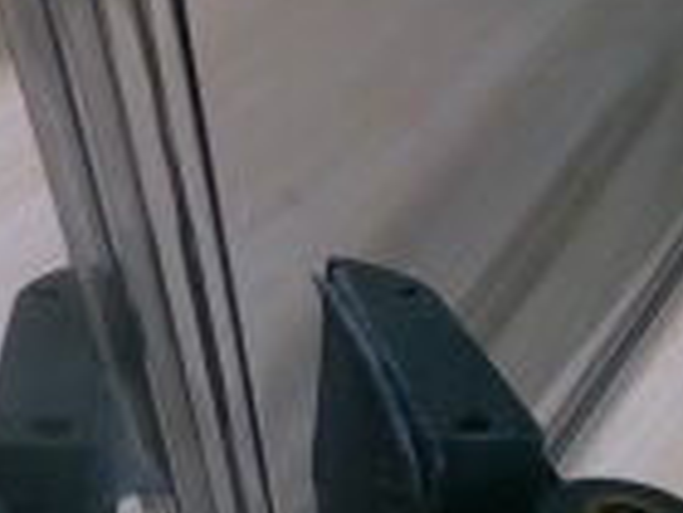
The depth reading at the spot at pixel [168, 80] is 3 inches.
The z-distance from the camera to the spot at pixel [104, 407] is 3 inches.
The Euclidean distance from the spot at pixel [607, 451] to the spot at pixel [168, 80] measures 8 inches.
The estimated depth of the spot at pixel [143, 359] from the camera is 3 inches.
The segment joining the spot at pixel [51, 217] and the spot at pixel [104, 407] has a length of 6 inches.
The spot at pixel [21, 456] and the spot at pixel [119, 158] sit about 1 inch from each other.
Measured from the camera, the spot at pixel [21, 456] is 3 inches away.
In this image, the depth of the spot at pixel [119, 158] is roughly 3 inches.
